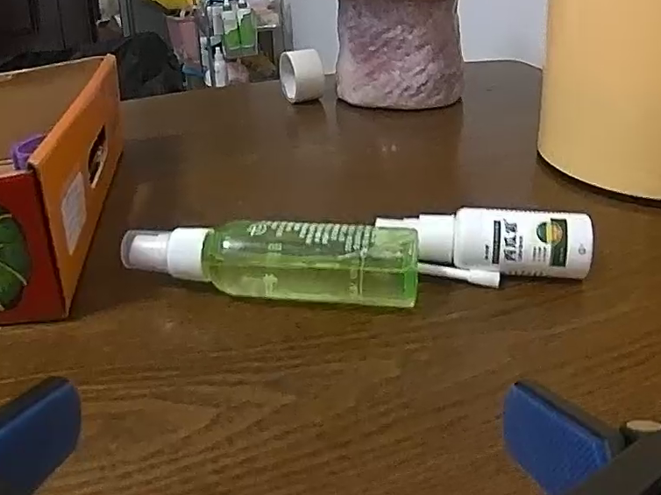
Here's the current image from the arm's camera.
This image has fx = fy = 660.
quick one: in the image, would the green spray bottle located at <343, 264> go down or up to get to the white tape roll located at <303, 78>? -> up
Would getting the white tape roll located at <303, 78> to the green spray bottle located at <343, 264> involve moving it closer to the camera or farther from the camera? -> closer
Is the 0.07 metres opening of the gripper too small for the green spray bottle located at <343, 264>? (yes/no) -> no
